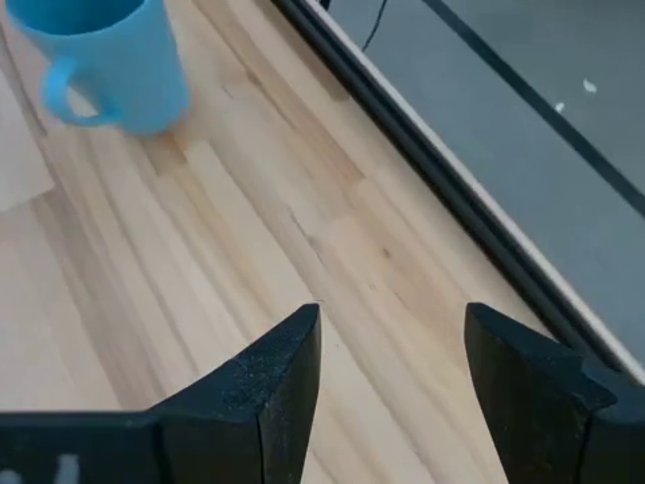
> Looking at the image, how far left or right of the fingertips is the mug near (106, 61)?
(A) right: 17 cm
(B) left: 17 cm
(B) left: 17 cm
> What is the forward (approach-axis) distance from the jaw tips to the mug near (106, 61)?
(A) 83 cm
(B) 40 cm
(C) 9 cm
(D) 19 cm
(D) 19 cm
